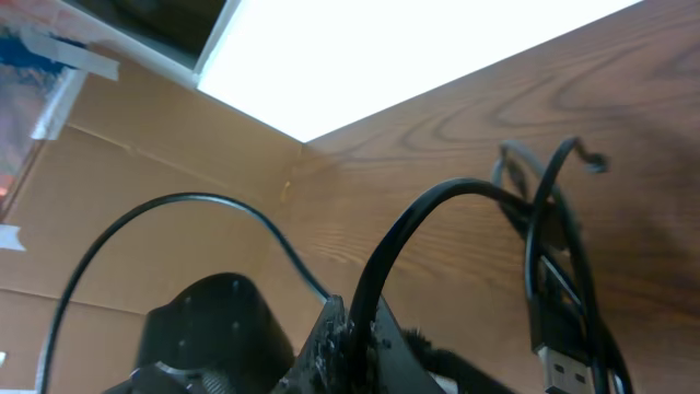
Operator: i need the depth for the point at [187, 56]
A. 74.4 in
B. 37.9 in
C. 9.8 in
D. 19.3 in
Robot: B.
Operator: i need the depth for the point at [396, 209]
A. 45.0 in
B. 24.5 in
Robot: B.
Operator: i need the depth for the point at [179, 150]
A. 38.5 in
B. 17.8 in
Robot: A.
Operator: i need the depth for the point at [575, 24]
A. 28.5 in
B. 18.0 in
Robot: B.
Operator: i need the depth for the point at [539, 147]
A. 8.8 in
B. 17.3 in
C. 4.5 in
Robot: B.
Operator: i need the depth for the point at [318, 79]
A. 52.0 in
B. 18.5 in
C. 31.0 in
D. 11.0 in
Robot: C.
